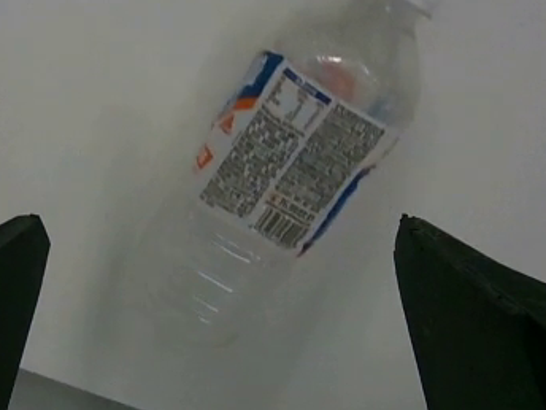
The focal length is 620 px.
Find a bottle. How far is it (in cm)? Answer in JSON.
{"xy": [322, 104], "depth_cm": 23.6}
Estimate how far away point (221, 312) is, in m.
0.35
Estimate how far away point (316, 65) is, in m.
0.24
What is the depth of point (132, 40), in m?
0.30
